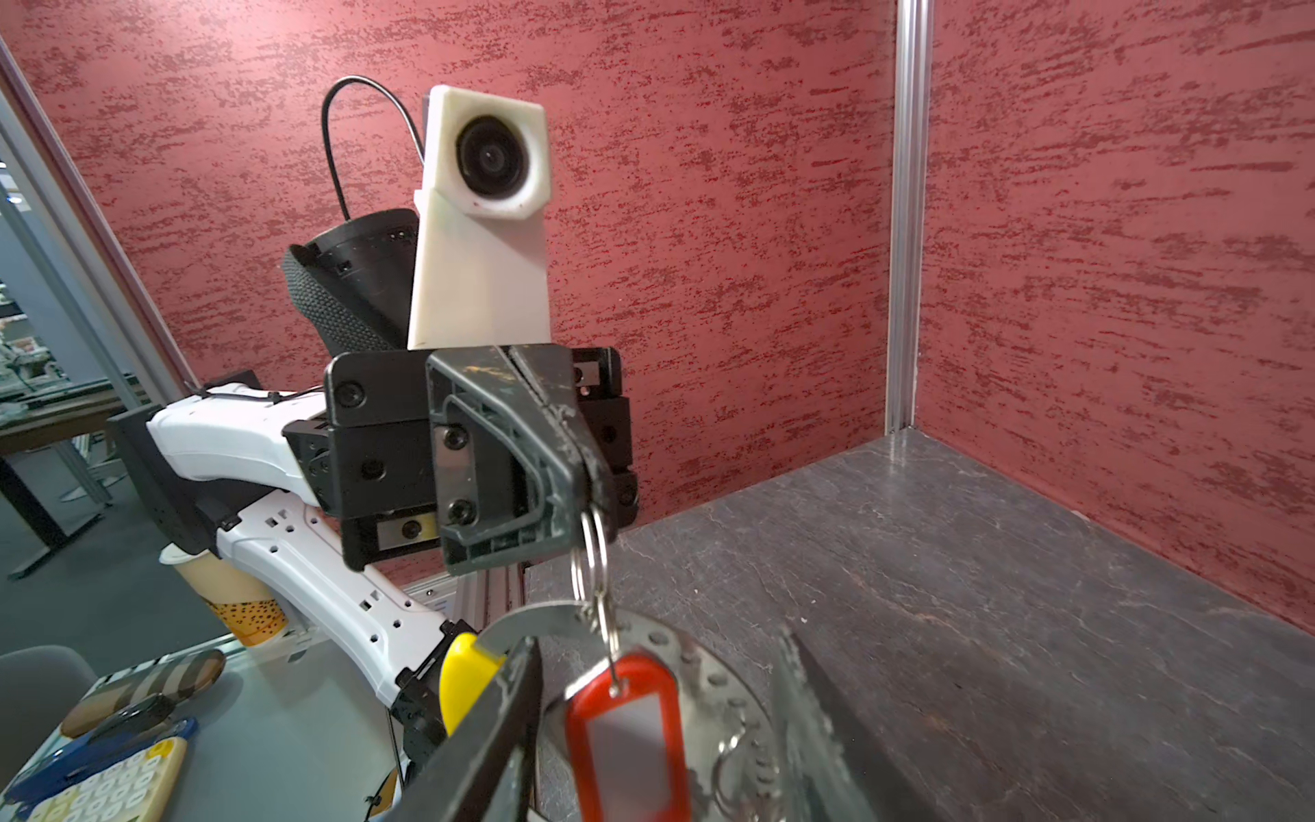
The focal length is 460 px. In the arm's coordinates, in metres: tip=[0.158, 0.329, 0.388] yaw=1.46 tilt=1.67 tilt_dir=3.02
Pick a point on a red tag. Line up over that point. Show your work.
Red tag: at (625, 740)
Where the gripper would land: (644, 662)
Gap right in the picture ≈ -0.003 m
Gap up in the picture ≈ -0.014 m
Picture right, in the arm's axes = (cos(yaw), sin(yaw)) = (cos(1.46), sin(1.46)) = (0.111, 0.994)
Picture up, in the arm's axes = (-sin(yaw), cos(yaw)) = (-0.994, 0.111)
Move = gap right × picture right + gap up × picture up = -0.003 × (0.111, 0.994) + (-0.014) × (-0.994, 0.111) = (0.014, -0.005) m
New position = tip + move = (0.158, 0.329) + (0.014, -0.005) = (0.172, 0.324) m
Distance to move = √(0.014² + (-0.005)²) = 0.015 m
Lined up before the move (within 0.02 m)? 0.015 < 0.02, so yes
